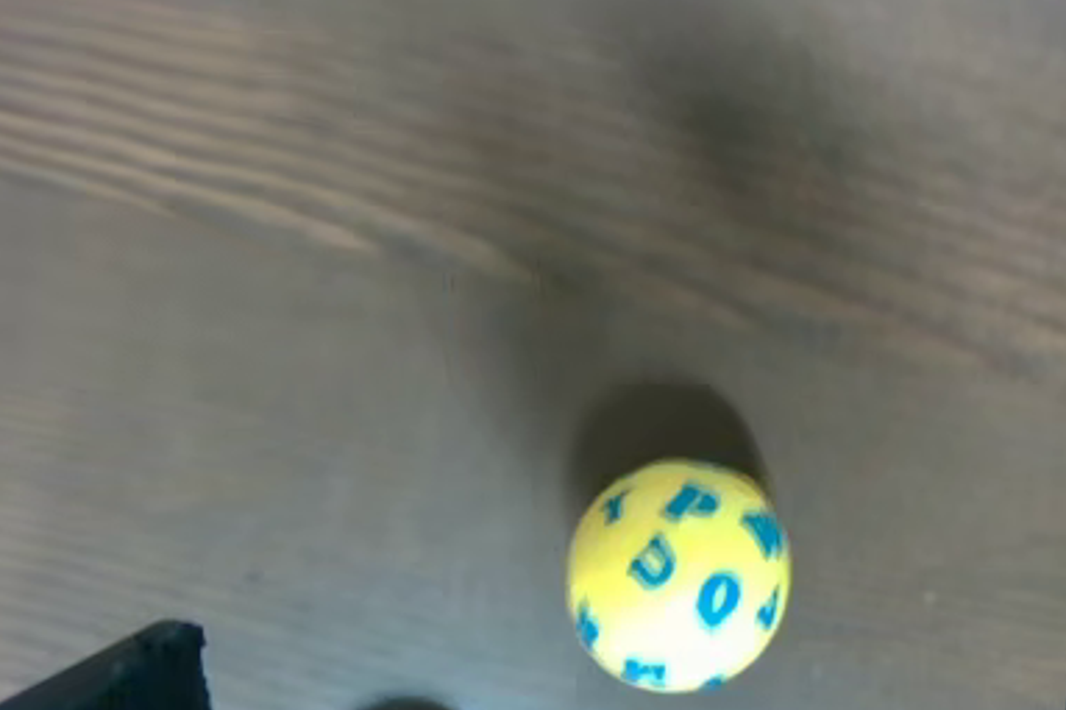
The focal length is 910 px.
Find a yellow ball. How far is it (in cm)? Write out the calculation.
Pixel: (680, 544)
Opposite edges: (679, 460), (679, 691)
Size in the image = 691 − 460 = 231 px
Physical size ≈ 6.3 cm
Distance from the camera = focal length × physical size / size in the image = 910 × 6.3 / 231 = 24.8 cm
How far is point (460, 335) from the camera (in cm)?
31.7
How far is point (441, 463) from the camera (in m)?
0.307
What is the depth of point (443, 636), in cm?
29.4
